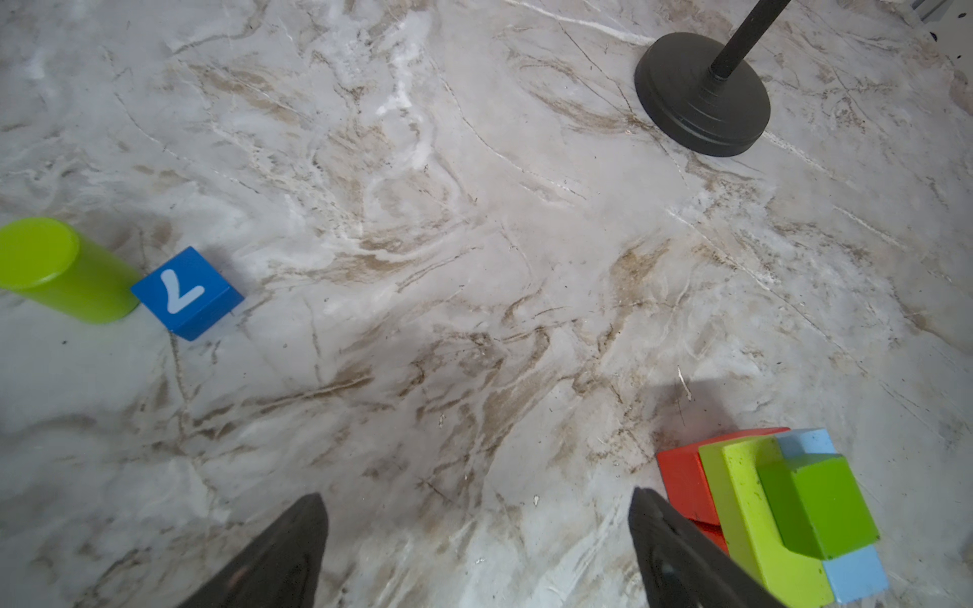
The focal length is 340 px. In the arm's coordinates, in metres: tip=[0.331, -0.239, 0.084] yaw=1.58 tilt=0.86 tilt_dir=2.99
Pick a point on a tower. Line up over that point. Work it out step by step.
Tower: at (779, 505)
Spot straight below the gripper: (448, 497)
Error right in the picture ~ 0.128 m
Error up in the picture ~ -0.002 m
Picture right, in the arm's axes = (cos(yaw), sin(yaw)) = (cos(1.58), sin(1.58)) = (-0.009, 1.000)
Picture up, in the arm's axes = (-sin(yaw), cos(yaw)) = (-1.000, -0.009)
Move = error right * picture right + error up * picture up = 0.128 * (-0.009, 1.000) + (-0.002) * (-1.000, -0.009) = (0.001, 0.128) m
New position = tip + move = (0.331, -0.239) + (0.001, 0.128) = (0.332, -0.111) m
Distance to move = sqrt(0.001**2 + 0.128**2) = 0.128 m
Lined up already (within 0.02 m)? 0.128 >= 0.02, so no
